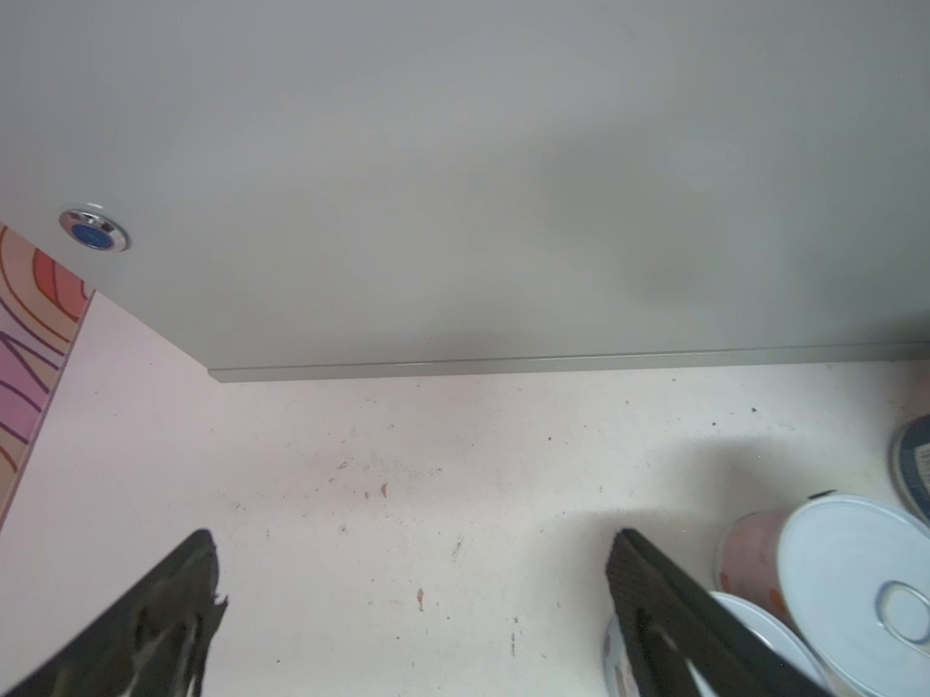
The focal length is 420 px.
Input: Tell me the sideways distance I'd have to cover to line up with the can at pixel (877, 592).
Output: 19.6 cm right.
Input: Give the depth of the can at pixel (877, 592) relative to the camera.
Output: 17.4 cm.
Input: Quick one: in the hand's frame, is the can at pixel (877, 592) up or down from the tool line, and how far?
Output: 8.7 cm down.
